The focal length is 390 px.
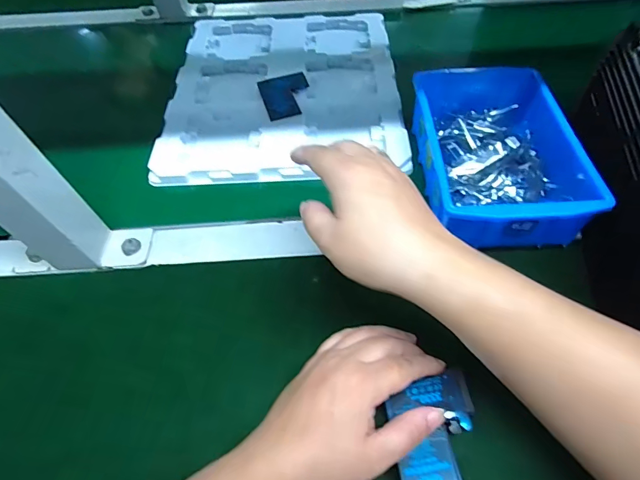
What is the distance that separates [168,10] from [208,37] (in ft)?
0.322

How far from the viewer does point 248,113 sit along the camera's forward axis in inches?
18.24

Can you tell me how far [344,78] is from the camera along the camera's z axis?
499 millimetres

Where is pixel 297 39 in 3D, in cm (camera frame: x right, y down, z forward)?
(-3.0, -28.7, 55.7)

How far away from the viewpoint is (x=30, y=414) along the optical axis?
11.66 inches

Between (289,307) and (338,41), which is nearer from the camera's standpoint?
(289,307)

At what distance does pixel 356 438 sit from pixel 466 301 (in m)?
0.098

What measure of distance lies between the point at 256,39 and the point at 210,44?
6.5 centimetres

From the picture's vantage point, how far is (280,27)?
0.575 meters

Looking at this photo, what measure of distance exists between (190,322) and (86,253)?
114mm

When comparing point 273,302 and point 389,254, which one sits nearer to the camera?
point 389,254

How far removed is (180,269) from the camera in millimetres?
360

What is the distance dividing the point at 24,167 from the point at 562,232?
1.374ft

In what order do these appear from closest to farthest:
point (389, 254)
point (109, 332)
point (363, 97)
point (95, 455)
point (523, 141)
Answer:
point (389, 254), point (95, 455), point (109, 332), point (523, 141), point (363, 97)

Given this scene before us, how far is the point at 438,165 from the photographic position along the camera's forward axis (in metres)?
0.327

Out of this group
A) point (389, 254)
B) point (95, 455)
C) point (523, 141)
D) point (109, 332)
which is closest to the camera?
point (389, 254)

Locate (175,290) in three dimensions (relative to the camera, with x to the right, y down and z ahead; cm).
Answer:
(-12.6, 4.4, 35.0)

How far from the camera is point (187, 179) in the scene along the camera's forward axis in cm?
41.7

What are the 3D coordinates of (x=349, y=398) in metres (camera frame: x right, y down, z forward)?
(0.018, 0.091, 0.221)

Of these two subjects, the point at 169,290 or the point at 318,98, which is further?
the point at 318,98

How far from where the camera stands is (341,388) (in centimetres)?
22.5

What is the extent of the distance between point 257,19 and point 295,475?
0.603 m

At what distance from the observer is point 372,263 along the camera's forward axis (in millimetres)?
211
